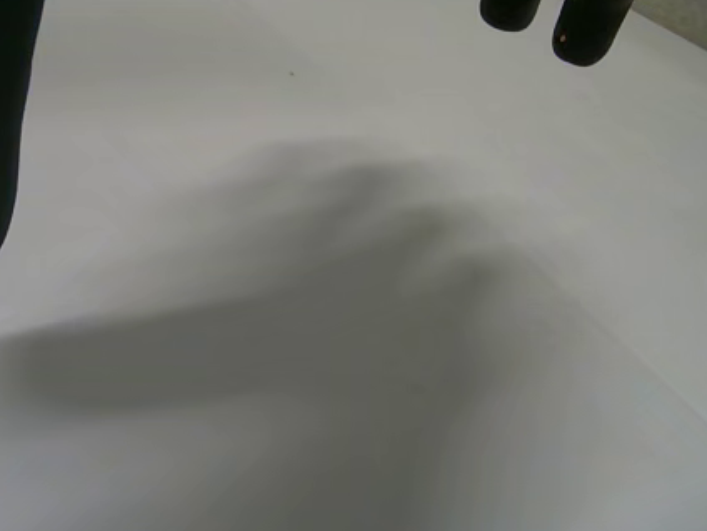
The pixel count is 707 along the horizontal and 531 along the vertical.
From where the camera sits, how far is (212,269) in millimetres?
164

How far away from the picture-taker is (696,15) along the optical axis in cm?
66.6

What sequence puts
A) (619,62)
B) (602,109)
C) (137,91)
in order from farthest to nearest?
1. (619,62)
2. (602,109)
3. (137,91)

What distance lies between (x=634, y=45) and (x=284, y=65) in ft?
1.269

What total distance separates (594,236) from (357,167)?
92 millimetres

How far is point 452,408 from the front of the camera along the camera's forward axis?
0.158 m

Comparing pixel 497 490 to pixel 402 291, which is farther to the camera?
pixel 402 291

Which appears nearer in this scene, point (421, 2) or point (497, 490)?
point (497, 490)

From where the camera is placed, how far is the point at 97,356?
133 mm

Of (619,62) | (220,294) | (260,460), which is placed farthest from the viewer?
(619,62)

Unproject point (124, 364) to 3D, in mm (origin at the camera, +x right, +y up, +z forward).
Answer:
(-47, -20, 134)

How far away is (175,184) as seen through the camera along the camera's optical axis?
0.605 feet

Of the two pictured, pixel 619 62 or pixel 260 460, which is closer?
pixel 260 460

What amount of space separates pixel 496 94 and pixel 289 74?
4.59 inches

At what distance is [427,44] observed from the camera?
13.90 inches

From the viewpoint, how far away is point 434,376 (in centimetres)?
16.4

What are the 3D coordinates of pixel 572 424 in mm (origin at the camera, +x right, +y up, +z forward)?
(53, -39, 168)

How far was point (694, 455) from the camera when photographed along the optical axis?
0.575 feet

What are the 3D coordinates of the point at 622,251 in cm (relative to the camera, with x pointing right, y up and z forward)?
(9.8, 0.6, 24.6)

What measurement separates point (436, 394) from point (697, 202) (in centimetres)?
21.2

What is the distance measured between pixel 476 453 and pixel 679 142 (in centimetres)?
28.9

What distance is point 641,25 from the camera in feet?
2.088

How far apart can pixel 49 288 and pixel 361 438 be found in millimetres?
75
